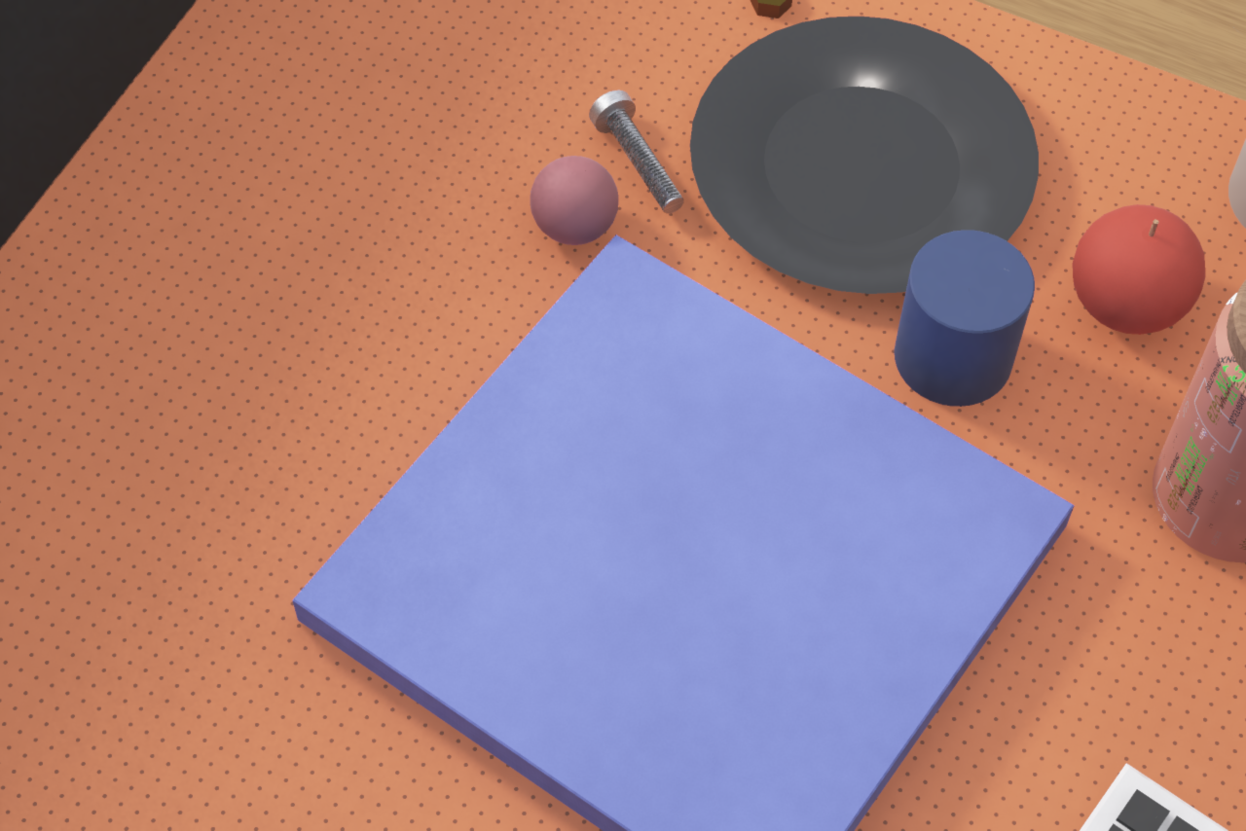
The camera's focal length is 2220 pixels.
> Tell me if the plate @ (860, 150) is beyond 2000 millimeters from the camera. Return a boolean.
False
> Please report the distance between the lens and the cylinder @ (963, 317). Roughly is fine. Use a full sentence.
The distance from the camera to the cylinder @ (963, 317) is 982 millimeters.
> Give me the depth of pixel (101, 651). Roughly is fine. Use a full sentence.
Measured from the camera, pixel (101, 651) is 967 millimeters away.
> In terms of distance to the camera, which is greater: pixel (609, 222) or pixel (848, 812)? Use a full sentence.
Between pixel (848, 812) and pixel (609, 222), the one that lies farther from the camera is pixel (609, 222).
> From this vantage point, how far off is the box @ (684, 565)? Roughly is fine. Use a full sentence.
The distance from the camera to the box @ (684, 565) is 966 millimeters.
